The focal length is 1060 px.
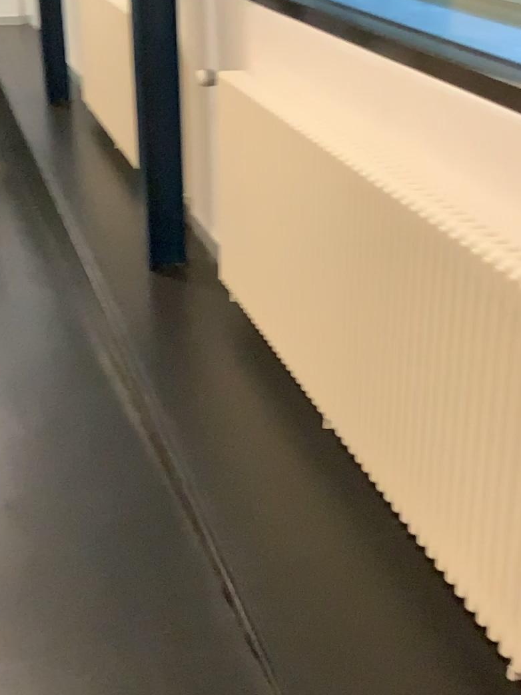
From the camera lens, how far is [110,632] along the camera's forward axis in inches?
91.0

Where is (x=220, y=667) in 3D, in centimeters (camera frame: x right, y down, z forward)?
(-8, 64, 217)

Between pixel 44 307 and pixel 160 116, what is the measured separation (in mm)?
922

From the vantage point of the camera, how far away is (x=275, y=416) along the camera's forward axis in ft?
10.1

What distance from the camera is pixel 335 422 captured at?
2792mm

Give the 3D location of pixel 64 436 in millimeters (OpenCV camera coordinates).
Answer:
(-588, 269, 3243)

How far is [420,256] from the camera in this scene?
217 cm

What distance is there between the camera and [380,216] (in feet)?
7.68

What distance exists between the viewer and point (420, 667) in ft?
6.97

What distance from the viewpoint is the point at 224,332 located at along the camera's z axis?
11.8 feet

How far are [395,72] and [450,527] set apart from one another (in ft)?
3.38

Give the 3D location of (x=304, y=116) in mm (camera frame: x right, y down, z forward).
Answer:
(121, -624, 2849)

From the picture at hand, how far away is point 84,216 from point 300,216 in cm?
222

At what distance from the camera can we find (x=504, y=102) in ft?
6.44

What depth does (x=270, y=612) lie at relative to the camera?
7.60 feet
